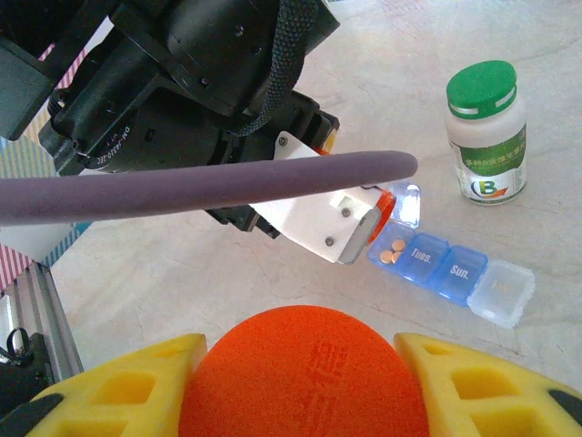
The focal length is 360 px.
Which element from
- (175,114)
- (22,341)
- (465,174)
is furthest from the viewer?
(22,341)

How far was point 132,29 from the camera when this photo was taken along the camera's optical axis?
0.418 feet

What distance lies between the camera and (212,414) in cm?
6.7

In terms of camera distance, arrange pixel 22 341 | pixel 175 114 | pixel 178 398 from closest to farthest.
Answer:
pixel 178 398 → pixel 175 114 → pixel 22 341

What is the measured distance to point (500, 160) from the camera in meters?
0.25

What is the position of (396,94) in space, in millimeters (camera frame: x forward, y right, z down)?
(431, 132, -152)

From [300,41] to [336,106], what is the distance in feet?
1.19

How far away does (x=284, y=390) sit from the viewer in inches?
2.73

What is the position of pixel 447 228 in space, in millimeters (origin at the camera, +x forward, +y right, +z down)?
(300, 136, 7)

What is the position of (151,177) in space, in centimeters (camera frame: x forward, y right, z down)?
(6.6, -2.5, -0.8)

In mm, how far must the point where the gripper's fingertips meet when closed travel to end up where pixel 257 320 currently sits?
22

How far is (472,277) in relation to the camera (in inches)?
9.77

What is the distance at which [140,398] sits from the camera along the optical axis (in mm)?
65

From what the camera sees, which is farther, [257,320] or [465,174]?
[465,174]

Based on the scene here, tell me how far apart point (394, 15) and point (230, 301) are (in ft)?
1.58

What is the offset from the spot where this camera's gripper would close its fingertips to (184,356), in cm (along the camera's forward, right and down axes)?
(-1.5, -2.4, -0.5)

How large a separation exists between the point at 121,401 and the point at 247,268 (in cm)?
31.6

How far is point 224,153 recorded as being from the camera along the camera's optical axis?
0.19m

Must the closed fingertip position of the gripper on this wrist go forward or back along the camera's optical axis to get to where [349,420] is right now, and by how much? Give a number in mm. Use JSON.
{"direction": "back", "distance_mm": 26}

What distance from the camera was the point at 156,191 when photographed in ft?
0.21

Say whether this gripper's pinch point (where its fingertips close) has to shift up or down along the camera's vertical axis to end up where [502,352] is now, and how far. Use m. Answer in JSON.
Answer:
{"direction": "down", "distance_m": 0.052}

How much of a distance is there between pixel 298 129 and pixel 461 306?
173 mm

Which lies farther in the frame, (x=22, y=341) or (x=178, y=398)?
(x=22, y=341)

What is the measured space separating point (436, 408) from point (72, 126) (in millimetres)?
167

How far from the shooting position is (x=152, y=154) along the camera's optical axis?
0.16 m

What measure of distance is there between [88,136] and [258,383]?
132 mm

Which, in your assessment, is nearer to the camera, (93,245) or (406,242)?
(406,242)
